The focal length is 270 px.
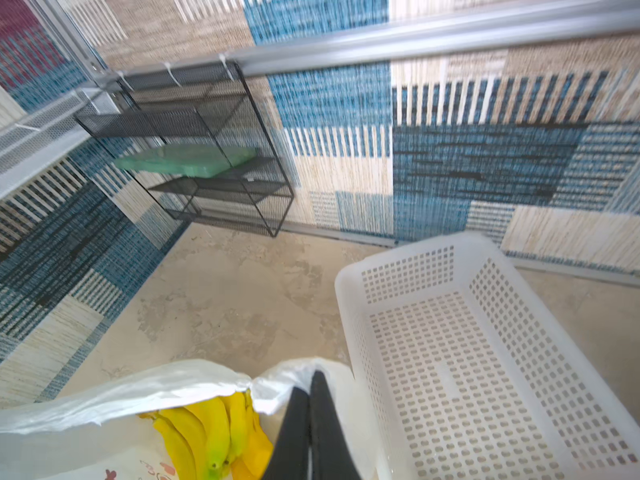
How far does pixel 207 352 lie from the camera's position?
0.56m

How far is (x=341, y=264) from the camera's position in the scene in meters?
0.63

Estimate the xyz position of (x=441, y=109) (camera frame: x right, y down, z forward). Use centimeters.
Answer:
(18.7, -18.8, 42.2)

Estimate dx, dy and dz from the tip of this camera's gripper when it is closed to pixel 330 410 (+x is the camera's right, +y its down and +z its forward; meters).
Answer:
(0.006, -0.006, -0.020)

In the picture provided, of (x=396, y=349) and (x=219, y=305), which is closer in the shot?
(x=396, y=349)

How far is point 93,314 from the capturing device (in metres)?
0.66

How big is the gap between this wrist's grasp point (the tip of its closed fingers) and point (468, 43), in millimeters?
398

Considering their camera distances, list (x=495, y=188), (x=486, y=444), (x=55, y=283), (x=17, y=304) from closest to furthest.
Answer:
(x=486, y=444), (x=495, y=188), (x=17, y=304), (x=55, y=283)

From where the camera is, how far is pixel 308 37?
1.295 feet

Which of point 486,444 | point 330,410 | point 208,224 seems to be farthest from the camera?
point 208,224

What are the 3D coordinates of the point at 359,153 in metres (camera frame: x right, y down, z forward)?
(0.077, -0.157, 0.529)

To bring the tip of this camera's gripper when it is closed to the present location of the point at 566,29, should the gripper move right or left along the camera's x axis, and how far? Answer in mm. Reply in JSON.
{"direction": "right", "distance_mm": 262}

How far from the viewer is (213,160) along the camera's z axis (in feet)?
1.61

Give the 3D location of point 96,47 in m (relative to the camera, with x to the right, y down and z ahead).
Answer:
(-0.470, -0.377, 0.545)

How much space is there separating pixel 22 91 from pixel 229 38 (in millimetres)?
431

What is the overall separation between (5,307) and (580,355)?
96.1cm

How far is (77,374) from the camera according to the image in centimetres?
59.0

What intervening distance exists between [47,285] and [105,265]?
117 millimetres

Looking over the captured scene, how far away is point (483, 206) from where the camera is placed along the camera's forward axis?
1.697 feet

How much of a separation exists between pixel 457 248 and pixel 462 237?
2.3 cm

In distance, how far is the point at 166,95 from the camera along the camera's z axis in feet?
1.75

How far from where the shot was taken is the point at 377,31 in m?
0.36

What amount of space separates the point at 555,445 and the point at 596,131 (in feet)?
1.29

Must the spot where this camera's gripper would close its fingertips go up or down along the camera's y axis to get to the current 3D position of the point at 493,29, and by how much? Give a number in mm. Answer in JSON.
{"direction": "up", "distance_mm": 274}

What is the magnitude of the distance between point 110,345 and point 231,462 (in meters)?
0.46

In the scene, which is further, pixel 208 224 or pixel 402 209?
pixel 208 224
